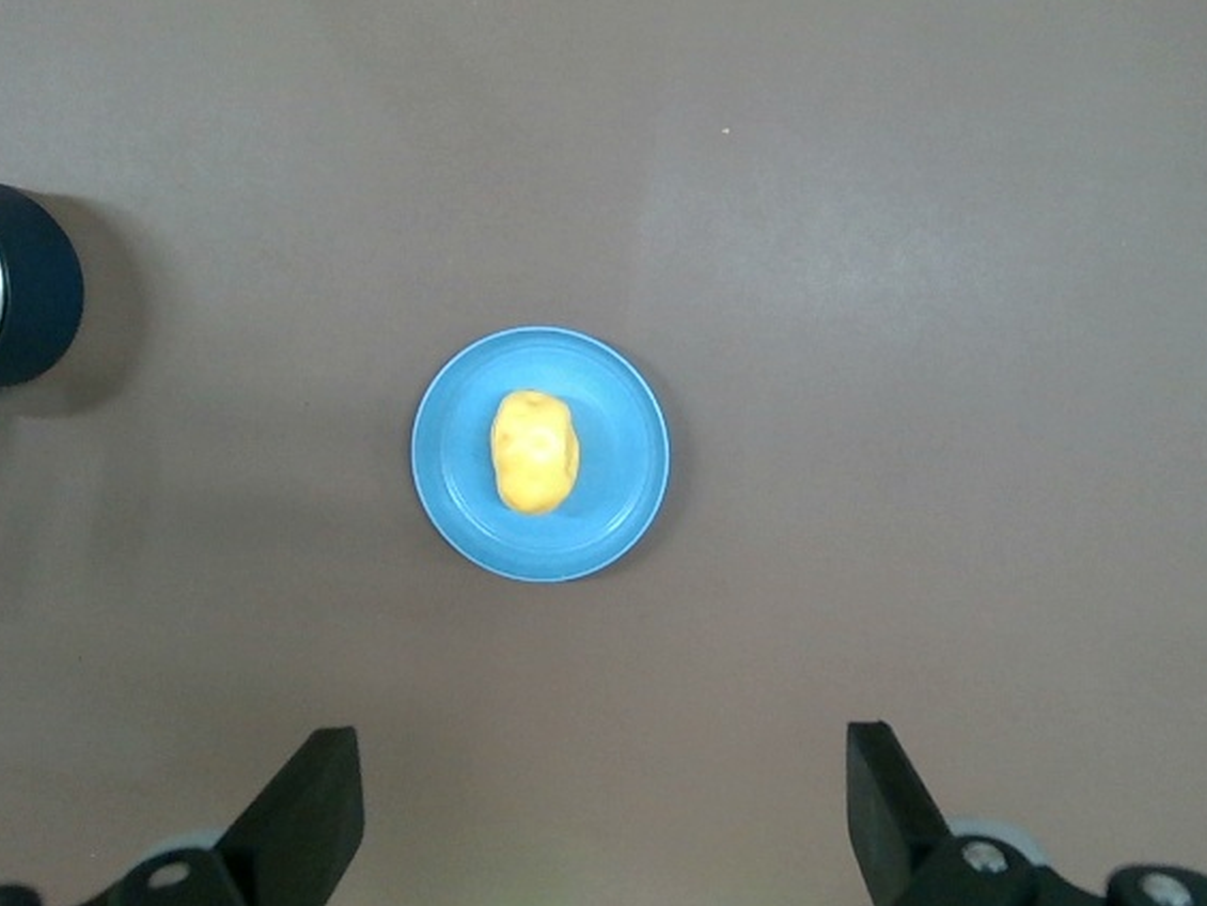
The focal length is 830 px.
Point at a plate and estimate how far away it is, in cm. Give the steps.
Position in the image: (571, 541)
Edges: (413, 454), (669, 454)
Size in pixels = 669 - 413 = 256 px
Physical size ~ 19.9 cm
Distance = focal length * physical size / size in pixels = 830 * 19.9 / 256 = 64.5 cm
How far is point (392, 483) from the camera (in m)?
0.666
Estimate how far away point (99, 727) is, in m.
0.702
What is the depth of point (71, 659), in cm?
69.4
